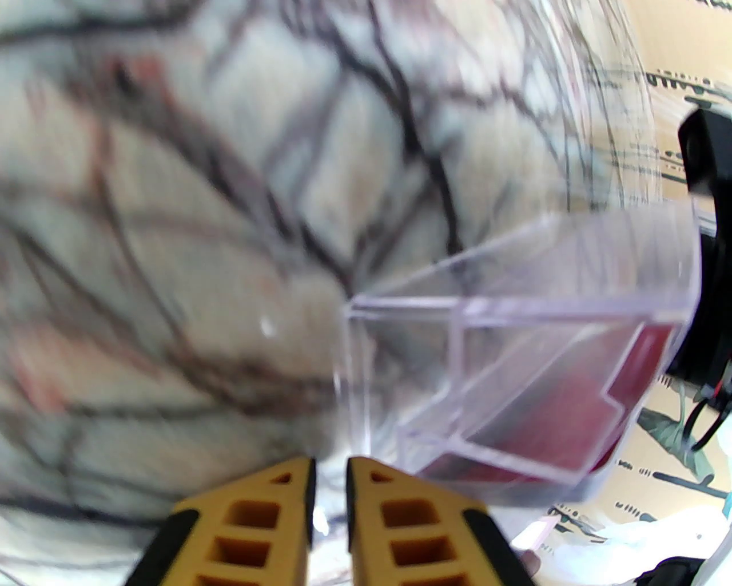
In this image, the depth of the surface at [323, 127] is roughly 3 inches.
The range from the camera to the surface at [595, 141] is 6 inches.
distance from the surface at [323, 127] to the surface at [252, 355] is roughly 2 inches
